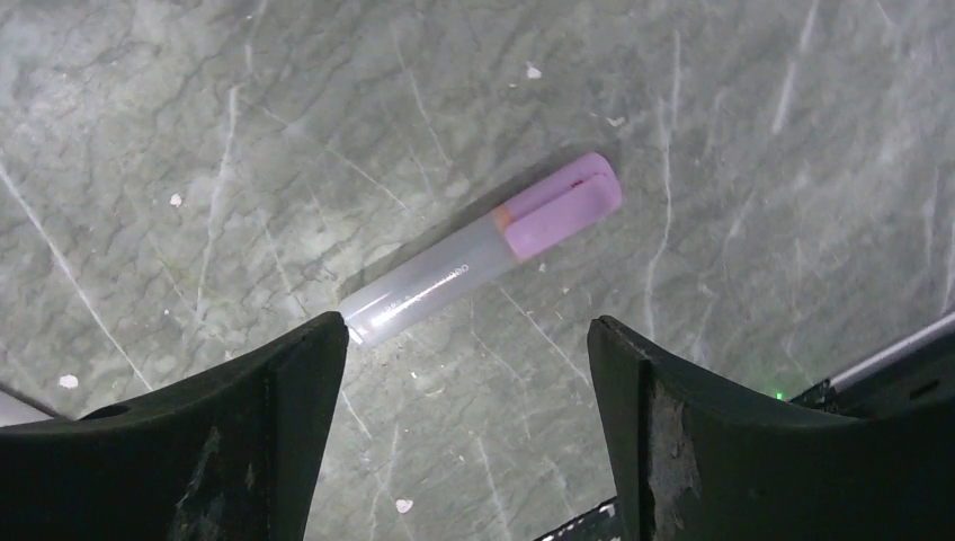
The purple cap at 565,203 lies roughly 0.06 metres from the fingertips.
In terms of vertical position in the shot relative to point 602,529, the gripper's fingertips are further up.
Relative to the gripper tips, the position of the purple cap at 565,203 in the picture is higher.
